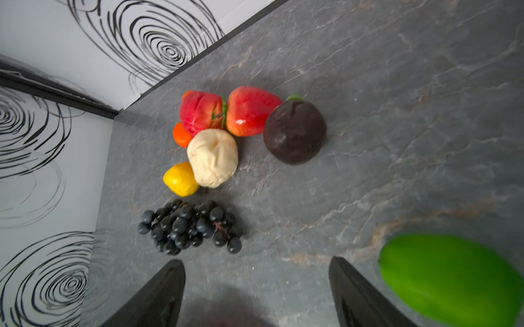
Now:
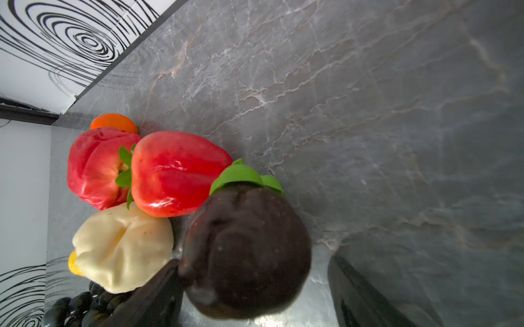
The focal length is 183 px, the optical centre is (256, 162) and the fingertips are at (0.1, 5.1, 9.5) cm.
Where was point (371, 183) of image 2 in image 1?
[359, 99]
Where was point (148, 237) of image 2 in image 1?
[230, 147]
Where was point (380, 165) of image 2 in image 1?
[363, 90]
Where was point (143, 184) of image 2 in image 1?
[237, 108]
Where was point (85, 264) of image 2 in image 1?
[203, 149]
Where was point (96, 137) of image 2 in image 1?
[200, 93]
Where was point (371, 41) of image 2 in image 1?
[359, 37]
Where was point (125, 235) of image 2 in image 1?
[219, 142]
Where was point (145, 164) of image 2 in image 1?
[239, 98]
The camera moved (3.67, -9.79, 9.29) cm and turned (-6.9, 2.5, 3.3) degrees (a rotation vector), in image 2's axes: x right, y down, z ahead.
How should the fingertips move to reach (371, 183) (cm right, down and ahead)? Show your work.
Match in image 1: (359, 99)
Lens distortion: small, but non-square pixels can throw off triangulation
Estimated depth ≈ 9.0 cm
Right of the camera = (x − centre x) × depth ÷ focal length = (371 − 256) × 9.0 ÷ 183 = 5.7 cm
Down from the camera = (y − centre y) × depth ÷ focal length = (183 − 162) × 9.0 ÷ 183 = 1.0 cm
Offset = (right, down, depth) − fingertips = (5.7, 1.0, 9.0) − (0.1, 5.1, 9.5) = (5.6, -4.1, -0.5) cm
Between the fingers? no
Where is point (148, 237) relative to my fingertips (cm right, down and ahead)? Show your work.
Match in image 1: (230, 147)
Lens distortion: small
Without the rotation = (230, 147) rotated by (6.9, -2.5, -3.3) degrees = (220, 126)
Shift in y = 126 − 237 = -111 px
Pixels from centre = 126 − 162 = -36 px
Depth = (focal length × move down − pixels from centre × move ahead) ÷ shift = (183 × (-9.79) − (-36) × 9.29) ÷ (-111) = (-1791.57 − (-334.44)) ÷ (-111) = -1457.13 ÷ (-111) = 13.1 cm
Right of the camera ≈ -7.7 cm
Down from the camera ≈ 5.0 cm
Offset = (right, down, depth) − fingertips = (-7.7, 5.0, 13.1) − (0.1, 5.1, 9.5) = (-7.8, -0.1, 3.6) cm
Between the fingers? no
